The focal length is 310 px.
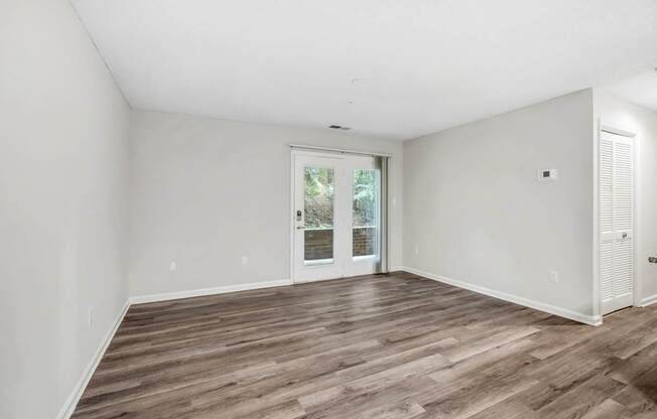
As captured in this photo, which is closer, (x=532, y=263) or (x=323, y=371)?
(x=323, y=371)

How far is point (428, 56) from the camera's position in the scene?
2518mm

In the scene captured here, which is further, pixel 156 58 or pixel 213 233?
pixel 213 233

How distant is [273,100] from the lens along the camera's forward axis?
3529mm

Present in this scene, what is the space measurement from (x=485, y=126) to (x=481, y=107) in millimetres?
551

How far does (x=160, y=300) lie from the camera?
395 cm

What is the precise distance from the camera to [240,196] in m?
4.40

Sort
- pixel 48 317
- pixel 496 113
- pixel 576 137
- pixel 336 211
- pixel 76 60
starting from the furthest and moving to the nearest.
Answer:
pixel 336 211 → pixel 496 113 → pixel 576 137 → pixel 76 60 → pixel 48 317

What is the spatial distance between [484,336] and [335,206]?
9.47 feet

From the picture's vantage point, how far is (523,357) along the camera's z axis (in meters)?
2.47

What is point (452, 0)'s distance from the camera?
5.99 ft

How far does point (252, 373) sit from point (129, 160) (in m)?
3.03

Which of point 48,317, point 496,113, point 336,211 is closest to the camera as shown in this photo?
point 48,317

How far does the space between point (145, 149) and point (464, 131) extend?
440 centimetres

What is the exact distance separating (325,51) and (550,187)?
2914 mm

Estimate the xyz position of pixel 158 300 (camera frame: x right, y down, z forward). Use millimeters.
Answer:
(-2182, 1172, 3945)

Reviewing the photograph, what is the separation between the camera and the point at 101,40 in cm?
227

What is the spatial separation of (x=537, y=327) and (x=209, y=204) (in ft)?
13.4

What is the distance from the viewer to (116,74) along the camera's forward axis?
2838 mm

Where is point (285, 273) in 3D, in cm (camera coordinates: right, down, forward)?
(-66, 98, 471)

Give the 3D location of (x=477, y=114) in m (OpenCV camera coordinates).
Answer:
(1.96, -1.26, 4.05)

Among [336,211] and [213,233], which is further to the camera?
[336,211]

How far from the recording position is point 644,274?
3.70m
